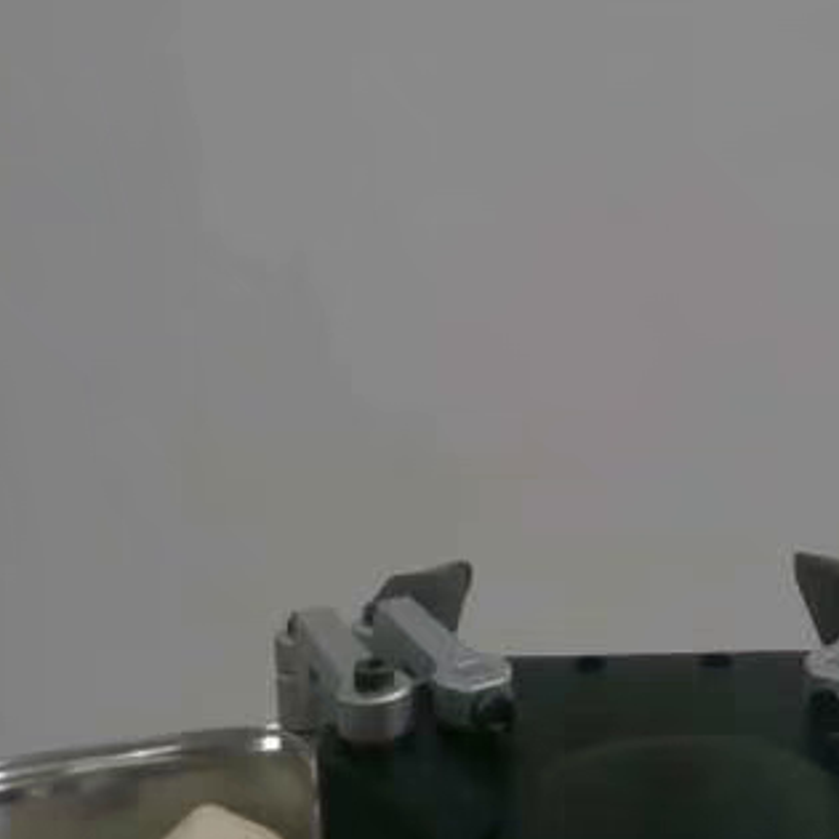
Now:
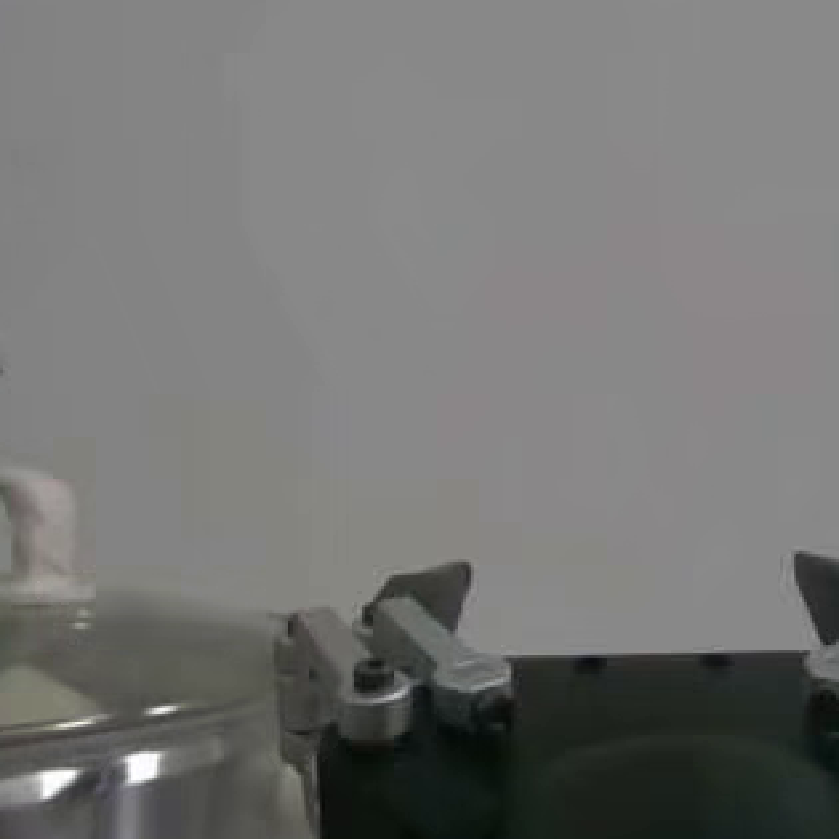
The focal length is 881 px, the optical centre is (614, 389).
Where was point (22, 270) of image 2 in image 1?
[152, 410]
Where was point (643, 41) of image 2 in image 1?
[716, 111]
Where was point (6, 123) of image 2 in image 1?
[124, 272]
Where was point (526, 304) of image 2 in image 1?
[631, 382]
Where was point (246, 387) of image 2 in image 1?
[372, 497]
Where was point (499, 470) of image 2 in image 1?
[622, 548]
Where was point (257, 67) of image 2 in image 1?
[351, 188]
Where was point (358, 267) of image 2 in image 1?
[466, 367]
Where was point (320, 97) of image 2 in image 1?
[414, 208]
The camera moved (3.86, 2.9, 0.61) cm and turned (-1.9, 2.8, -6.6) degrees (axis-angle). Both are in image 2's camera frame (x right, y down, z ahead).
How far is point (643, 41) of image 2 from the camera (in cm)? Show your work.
Same point in image 1: (716, 111)
Lens distortion: small
Without the rotation = (716, 111) rotated by (1.9, -2.8, 6.6) degrees = (707, 91)
Shift in x = 707 − 643 = 64 px
Pixels from centre = 707 − 614 = 93 px
Depth = (focal length × move right − pixels from centre × move ahead) / shift = (881 × 3.86 − 93 × 0.61) / 64 = (3400.66 − 56.73) / 64 = 3343.93 / 64 = 52.2 cm
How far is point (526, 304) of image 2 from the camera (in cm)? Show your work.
Same point in image 1: (631, 382)
Lens distortion: small
Without the rotation = (631, 382) rotated by (1.9, -2.8, 6.6) degrees = (590, 352)
Shift in x = 590 − 526 = 64 px
Pixels from centre = 590 − 614 = -24 px
Depth = (focal length × move right − pixels from centre × move ahead) / shift = (881 × 3.86 − (-24) × 0.61) / 64 = (3400.66 − (-14.64)) / 64 = 3415.3 / 64 = 53.4 cm
